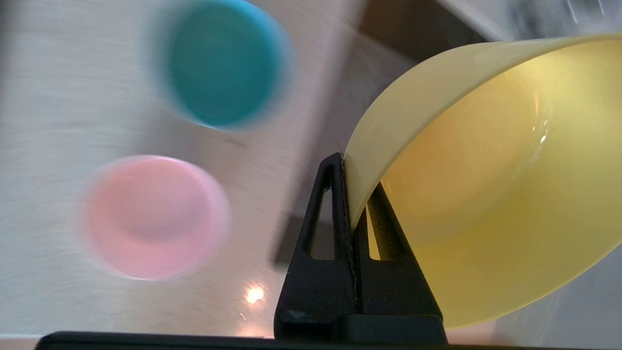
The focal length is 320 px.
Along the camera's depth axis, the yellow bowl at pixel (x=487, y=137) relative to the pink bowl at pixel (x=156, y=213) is closer.
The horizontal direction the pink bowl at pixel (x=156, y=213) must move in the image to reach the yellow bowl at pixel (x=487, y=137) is right.
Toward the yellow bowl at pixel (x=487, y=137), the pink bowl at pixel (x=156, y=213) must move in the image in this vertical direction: up.
